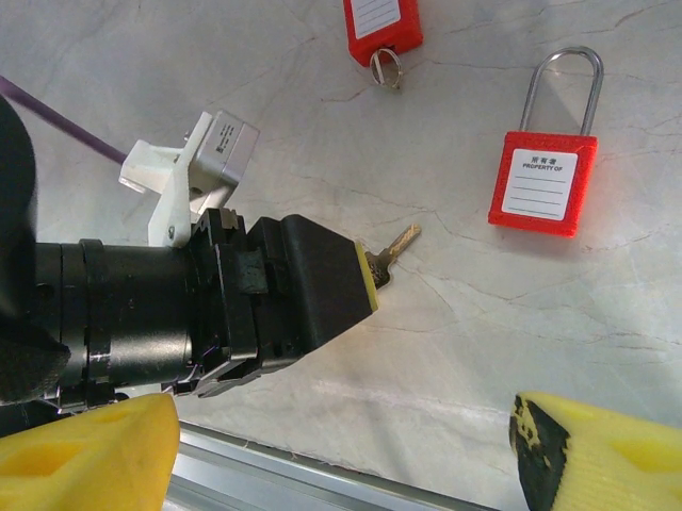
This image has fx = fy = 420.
The horizontal direction the padlock located at (544, 181) must move in the image to reach the red tag located at (382, 21) is left.
The vertical direction in the picture that takes the padlock located at (544, 181) to the red tag located at (382, 21) is up.
